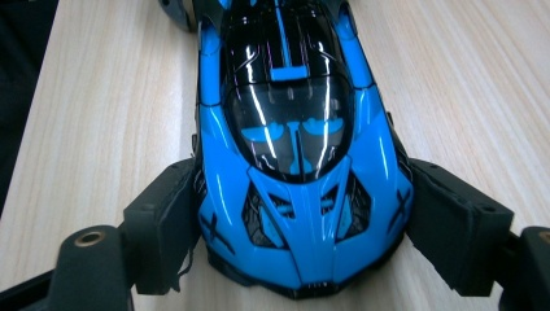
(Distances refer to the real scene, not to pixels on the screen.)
Calculate the distance from point (197, 163) to point (462, 18). 154 mm
whether point (462, 18) is farther from the viewer than point (197, 163)
True or false? True
Distance of point (335, 218) from the lens? 72 mm
Give the range difference of point (398, 39) relative to point (74, 140). 21 mm
